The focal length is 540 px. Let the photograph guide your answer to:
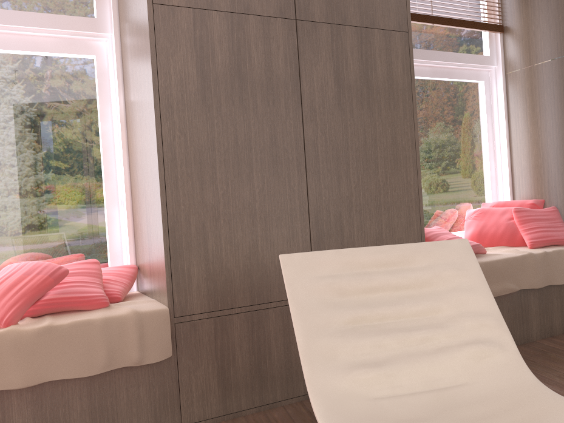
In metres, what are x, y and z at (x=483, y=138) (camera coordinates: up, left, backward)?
(0.56, -1.54, -4.09)

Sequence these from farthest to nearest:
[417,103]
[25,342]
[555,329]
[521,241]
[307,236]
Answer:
[417,103] → [521,241] → [555,329] → [307,236] → [25,342]

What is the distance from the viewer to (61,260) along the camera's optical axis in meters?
2.74

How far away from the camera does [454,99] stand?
3.96 m

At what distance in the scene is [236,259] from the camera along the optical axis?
2.39 m

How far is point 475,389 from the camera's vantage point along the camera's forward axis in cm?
160

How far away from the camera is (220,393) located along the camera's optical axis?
2.35 metres

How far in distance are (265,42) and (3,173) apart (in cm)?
142

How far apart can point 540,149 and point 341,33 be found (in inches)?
77.5

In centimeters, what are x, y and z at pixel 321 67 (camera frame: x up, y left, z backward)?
(70, -19, -261)

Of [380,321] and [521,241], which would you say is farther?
[521,241]

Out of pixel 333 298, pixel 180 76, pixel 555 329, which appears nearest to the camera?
pixel 333 298

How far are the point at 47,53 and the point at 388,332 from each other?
2.18 metres

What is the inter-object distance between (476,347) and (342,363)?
43 cm

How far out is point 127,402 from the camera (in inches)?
85.5

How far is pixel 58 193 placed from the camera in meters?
2.74

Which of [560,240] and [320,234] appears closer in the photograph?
[320,234]

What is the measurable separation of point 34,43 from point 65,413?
177 centimetres

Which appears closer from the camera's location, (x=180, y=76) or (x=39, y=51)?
(x=180, y=76)

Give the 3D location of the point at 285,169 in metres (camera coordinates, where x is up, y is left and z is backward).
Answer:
(0.20, -0.02, -2.51)

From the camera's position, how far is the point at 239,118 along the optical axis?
242 cm

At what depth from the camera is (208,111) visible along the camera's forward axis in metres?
2.35

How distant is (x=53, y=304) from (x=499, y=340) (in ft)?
5.53
